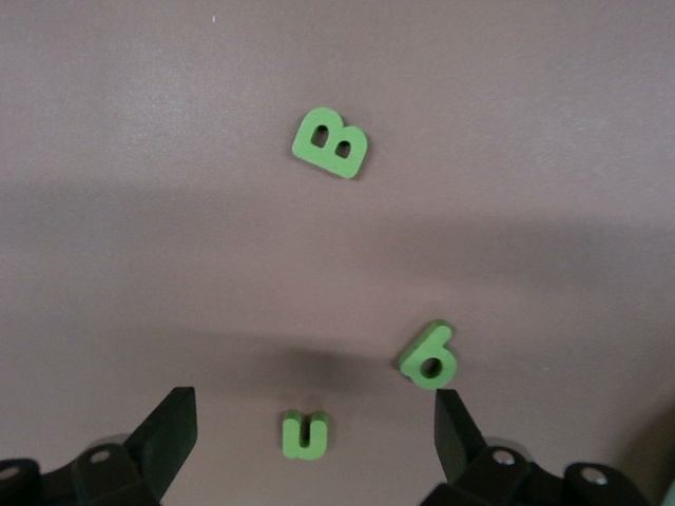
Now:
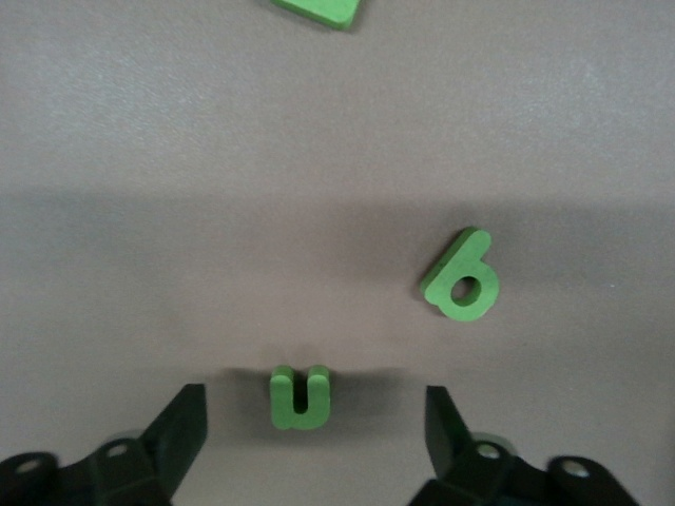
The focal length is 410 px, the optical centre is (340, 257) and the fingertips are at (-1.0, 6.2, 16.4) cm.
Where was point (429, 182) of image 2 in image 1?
[409, 285]
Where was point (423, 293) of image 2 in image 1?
[400, 367]
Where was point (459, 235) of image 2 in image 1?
[428, 326]
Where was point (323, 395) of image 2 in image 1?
[322, 434]
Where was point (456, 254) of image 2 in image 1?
[425, 341]
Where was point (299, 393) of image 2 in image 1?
[304, 432]
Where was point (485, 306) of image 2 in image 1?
[446, 379]
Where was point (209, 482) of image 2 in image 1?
[230, 493]
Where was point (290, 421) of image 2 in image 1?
[296, 452]
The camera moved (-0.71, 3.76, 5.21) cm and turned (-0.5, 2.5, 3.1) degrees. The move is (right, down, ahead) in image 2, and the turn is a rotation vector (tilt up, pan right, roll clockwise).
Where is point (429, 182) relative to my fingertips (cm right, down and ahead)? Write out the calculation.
Match in image 1: (409, 285)
Lens distortion: small
Corrected for the turn = (409, 285) rotated by (0.5, -2.5, -3.1) degrees = (392, 278)
Disparity in y = 278 − 182 = 96 px
Pixels from centre = 278 − 257 = 21 px
Depth = (focal length × move down − pixels from centre × move ahead) / disparity = (410 × 3.76 − 21 × 5.21) / 96 = (1541.6 − 109.41) / 96 = 1432.19 / 96 = 14.9 cm
Right of the camera = (x − centre x) × depth / focal length = (429 − 340) × 14.9 / 410 = 3.2 cm
Down from the camera = (y − centre y) × depth / focal length = (182 − 257) × 14.9 / 410 = -2.7 cm
Offset = (right, down, depth) − fingertips = (3.2, -2.7, 14.9) − (-1.0, 6.2, 16.4) = (4.2, -8.9, -1.5) cm
Between the fingers? no
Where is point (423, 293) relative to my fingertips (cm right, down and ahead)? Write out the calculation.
Match in image 1: (400, 367)
Lens distortion: small
Corrected for the turn = (400, 367) rotated by (0.5, -2.5, -3.1) degrees = (387, 360)
Disparity in y = 360 − 293 = 67 px
Pixels from centre = 360 − 257 = 103 px
Depth = (focal length × move down − pixels from centre × move ahead) / disparity = (410 × 3.76 − 103 × 5.21) / 67 = (1541.6 − 536.63) / 67 = 1004.97 / 67 = 15.0 cm
Right of the camera = (x − centre x) × depth / focal length = (423 − 340) × 15.0 / 410 = 3.0 cm
Down from the camera = (y − centre y) × depth / focal length = (293 − 257) × 15.0 / 410 = 1.3 cm
Offset = (right, down, depth) − fingertips = (3.0, 1.3, 15.0) − (-1.0, 6.2, 16.4) = (4.0, -4.9, -1.4) cm
Between the fingers? no
